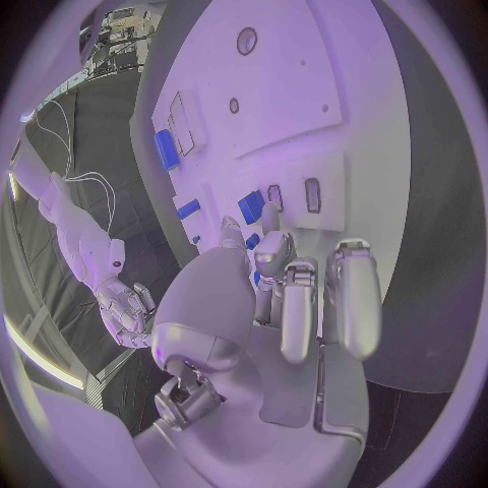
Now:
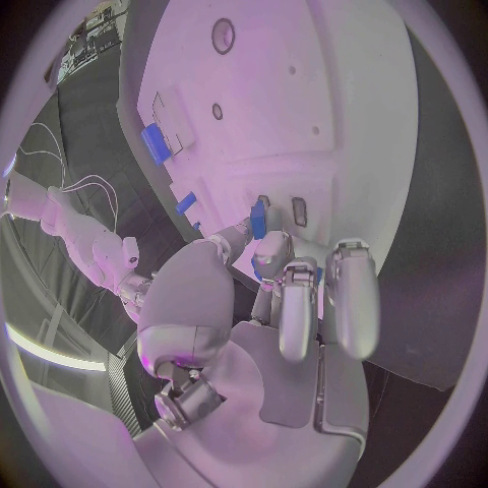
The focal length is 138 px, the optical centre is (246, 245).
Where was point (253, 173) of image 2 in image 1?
[264, 165]
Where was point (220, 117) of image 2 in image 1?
[236, 110]
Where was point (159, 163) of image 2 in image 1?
[166, 167]
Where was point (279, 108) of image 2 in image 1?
[292, 93]
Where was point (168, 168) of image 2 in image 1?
[173, 179]
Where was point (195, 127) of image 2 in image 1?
[209, 128]
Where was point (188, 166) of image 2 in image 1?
[195, 173]
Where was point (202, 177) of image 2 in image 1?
[209, 183]
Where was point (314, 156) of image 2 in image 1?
[324, 136]
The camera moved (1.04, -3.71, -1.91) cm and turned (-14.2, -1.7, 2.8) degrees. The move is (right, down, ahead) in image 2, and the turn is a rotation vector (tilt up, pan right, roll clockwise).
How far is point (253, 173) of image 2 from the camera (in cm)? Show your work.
Match in image 1: (264, 165)
Lens distortion: too large to triangulate
Depth by eye ≈ 12.7 cm
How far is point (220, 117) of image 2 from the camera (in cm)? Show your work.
Match in image 1: (236, 110)
Lens distortion: too large to triangulate
Depth by eye ≈ 10.0 cm
